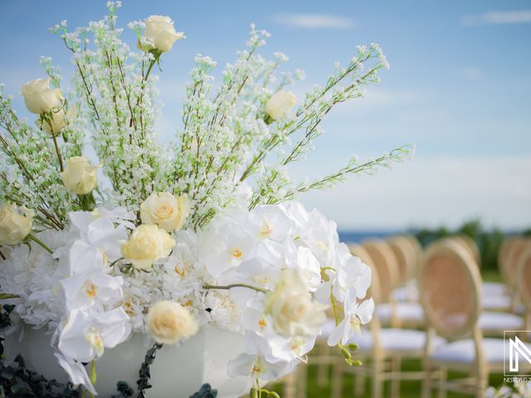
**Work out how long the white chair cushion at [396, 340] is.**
The longest side of the white chair cushion at [396, 340] is approximately 0.44 m.

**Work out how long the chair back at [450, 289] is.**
The longest side of the chair back at [450, 289] is approximately 0.43 m.

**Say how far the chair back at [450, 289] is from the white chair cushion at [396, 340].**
Taking depth into account, the chair back at [450, 289] and the white chair cushion at [396, 340] are 0.52 m apart.

